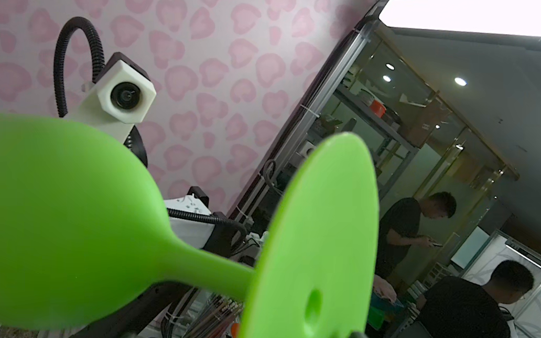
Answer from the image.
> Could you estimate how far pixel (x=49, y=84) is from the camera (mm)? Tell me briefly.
Looking through the camera, pixel (x=49, y=84) is about 661 millimeters away.
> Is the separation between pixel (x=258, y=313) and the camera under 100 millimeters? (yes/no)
Yes
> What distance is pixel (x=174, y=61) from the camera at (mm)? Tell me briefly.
In camera coordinates, pixel (x=174, y=61) has a depth of 727 millimeters.
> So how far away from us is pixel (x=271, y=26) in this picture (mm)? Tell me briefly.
Looking through the camera, pixel (x=271, y=26) is about 764 millimeters away.
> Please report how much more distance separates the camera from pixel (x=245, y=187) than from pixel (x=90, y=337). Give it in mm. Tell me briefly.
From the viewpoint, pixel (x=245, y=187) is farther than pixel (x=90, y=337) by approximately 378 millimeters.
